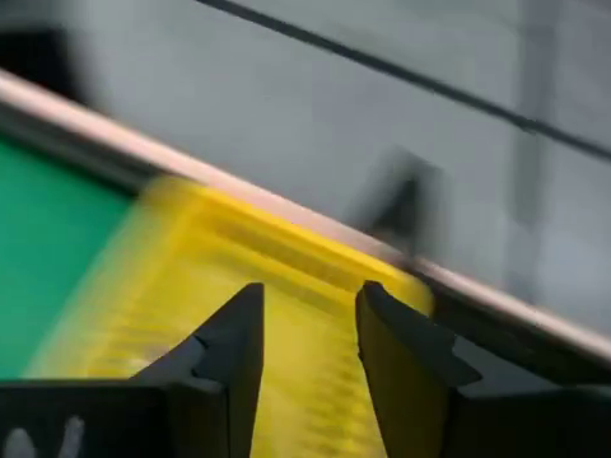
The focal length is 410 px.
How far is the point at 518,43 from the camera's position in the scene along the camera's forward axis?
1.920m

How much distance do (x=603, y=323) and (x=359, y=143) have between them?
3.025ft

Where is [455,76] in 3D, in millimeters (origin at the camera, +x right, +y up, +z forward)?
(592, 606, 1701)

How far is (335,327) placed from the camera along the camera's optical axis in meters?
0.213

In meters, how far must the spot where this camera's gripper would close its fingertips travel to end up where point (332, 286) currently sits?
0.100

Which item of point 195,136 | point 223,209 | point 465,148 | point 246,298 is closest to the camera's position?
point 246,298

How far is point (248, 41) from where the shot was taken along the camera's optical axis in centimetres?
146.5

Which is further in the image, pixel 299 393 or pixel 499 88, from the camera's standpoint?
pixel 499 88

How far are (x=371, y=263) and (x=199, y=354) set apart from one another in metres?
0.133

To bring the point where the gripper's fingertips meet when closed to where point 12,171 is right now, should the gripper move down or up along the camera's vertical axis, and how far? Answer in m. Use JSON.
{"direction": "up", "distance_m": 0.052}

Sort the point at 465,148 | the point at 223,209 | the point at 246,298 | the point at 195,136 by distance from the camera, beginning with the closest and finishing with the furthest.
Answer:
1. the point at 246,298
2. the point at 223,209
3. the point at 195,136
4. the point at 465,148

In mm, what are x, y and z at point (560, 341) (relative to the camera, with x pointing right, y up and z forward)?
(129, -57, 220)

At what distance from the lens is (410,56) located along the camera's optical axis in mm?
1679

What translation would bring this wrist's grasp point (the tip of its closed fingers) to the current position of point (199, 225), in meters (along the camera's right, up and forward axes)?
(-0.051, 0.020, 0.082)

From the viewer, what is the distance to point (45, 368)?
18.8 centimetres

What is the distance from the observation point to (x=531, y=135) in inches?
65.56

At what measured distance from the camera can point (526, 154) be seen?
1610 millimetres

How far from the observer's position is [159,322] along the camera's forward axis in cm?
18.9

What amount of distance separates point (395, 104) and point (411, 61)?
0.872 feet

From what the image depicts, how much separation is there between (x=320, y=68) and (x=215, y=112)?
1.503ft

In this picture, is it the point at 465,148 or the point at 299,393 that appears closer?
the point at 299,393

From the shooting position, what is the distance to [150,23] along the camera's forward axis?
4.375ft

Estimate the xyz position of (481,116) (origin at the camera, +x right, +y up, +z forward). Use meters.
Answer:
(0.667, 0.429, 1.635)

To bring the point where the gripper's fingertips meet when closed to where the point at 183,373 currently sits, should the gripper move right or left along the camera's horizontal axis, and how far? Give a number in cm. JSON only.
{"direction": "left", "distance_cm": 2.0}

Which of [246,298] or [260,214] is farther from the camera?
[260,214]
